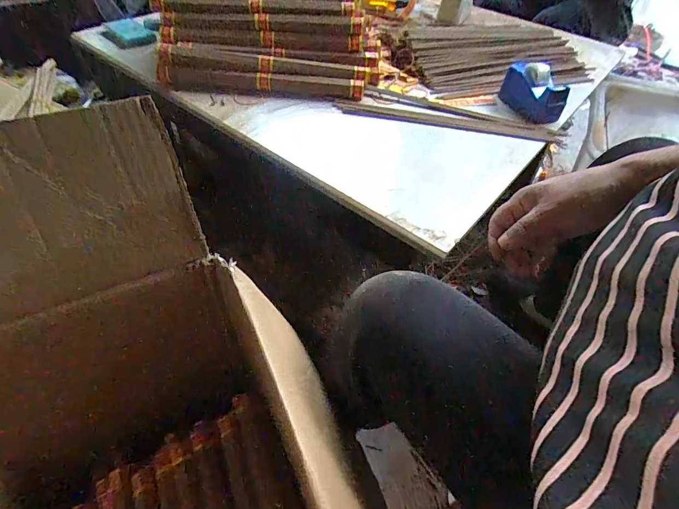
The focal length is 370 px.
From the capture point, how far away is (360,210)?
16.61 inches

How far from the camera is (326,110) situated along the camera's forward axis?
55.7cm

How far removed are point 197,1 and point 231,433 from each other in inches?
25.66

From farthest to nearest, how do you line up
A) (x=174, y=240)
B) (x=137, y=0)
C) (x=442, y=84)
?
(x=137, y=0), (x=442, y=84), (x=174, y=240)

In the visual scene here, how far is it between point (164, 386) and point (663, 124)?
1229 millimetres

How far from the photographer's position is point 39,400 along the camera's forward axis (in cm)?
41.6

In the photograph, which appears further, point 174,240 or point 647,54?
point 647,54

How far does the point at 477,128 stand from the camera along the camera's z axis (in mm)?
545

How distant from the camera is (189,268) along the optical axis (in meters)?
0.379

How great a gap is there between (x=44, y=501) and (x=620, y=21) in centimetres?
153.0

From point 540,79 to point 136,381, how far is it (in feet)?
2.282

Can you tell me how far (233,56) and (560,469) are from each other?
613mm

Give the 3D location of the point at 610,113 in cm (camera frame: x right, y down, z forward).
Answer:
(69.0, -35.9, 94.9)

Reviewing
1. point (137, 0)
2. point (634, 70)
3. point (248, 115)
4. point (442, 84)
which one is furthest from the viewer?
point (634, 70)

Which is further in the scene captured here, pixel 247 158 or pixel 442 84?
pixel 442 84

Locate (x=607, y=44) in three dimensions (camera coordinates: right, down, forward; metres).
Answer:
(0.711, -0.559, 0.992)

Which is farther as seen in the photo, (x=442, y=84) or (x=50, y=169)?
(x=442, y=84)

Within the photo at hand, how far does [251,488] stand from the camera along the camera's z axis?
43.1 centimetres

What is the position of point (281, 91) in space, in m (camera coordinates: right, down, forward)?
(-0.089, -0.252, 0.576)

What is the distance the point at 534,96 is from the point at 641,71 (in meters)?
1.582

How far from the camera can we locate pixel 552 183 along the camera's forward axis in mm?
349

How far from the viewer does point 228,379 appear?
49.1 centimetres

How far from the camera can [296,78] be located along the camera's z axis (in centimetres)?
56.3
